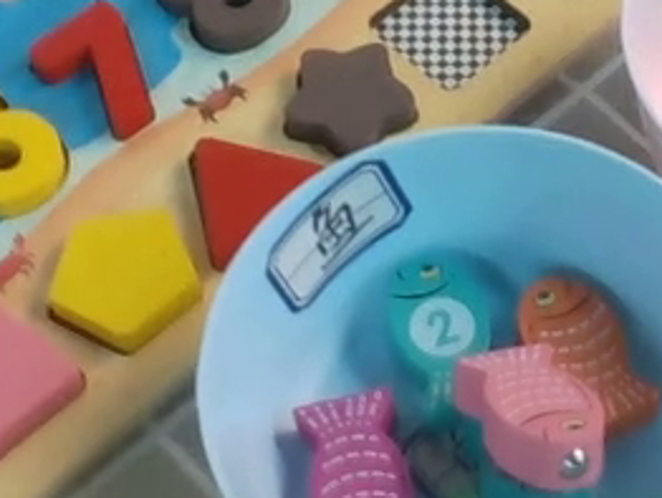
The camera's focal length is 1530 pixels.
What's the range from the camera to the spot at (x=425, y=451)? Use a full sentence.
Seen from the camera, the spot at (x=425, y=451) lies at a depth of 0.350 m.
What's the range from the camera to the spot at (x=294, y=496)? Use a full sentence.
Seen from the camera, the spot at (x=294, y=496) lies at a depth of 0.346 m.
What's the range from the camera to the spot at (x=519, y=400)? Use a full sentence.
Seen from the camera, the spot at (x=519, y=400) lies at a depth of 0.334 m.
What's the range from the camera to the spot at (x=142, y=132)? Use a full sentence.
Seen from the camera, the spot at (x=142, y=132) lies at a depth of 0.407 m.
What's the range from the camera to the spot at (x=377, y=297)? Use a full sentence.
Seen from the camera, the spot at (x=377, y=297) lies at a depth of 0.372 m.
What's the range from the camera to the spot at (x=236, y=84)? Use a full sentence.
Seen from the camera, the spot at (x=236, y=84) lies at a depth of 0.414 m.
